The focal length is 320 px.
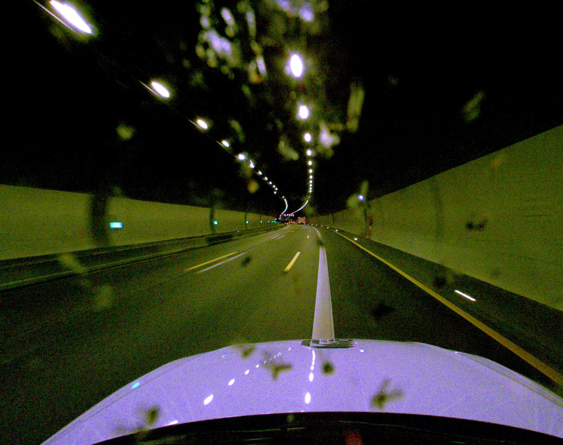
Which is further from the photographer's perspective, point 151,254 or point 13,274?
point 151,254

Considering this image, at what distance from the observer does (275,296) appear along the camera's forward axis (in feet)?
21.9

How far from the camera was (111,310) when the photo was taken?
605cm

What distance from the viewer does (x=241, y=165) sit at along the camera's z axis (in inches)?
1322

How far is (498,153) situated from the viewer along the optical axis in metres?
6.30

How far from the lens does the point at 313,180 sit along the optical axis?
4206cm

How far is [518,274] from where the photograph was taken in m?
5.87

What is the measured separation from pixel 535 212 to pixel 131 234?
22624mm

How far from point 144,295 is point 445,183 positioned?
347 inches

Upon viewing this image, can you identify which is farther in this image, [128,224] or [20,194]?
[128,224]

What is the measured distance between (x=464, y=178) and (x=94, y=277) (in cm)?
1077

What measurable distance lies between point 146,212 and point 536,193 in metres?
24.2

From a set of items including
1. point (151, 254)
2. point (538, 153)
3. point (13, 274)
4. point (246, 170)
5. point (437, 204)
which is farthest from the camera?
point (246, 170)

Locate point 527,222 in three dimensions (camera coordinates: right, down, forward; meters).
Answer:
(4.90, 0.00, 5.74)

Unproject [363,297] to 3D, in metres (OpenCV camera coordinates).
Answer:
(1.67, 1.48, 6.22)

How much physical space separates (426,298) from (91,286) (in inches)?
307

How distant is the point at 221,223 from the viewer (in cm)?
4323

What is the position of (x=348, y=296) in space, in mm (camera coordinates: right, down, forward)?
(1407, 1488, 6433)

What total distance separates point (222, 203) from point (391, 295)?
121 feet

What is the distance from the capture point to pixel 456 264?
8749mm

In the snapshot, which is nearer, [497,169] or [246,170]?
[497,169]

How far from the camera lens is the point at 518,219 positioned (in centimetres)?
601

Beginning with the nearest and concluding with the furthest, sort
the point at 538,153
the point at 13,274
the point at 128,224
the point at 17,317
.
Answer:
the point at 538,153, the point at 17,317, the point at 13,274, the point at 128,224
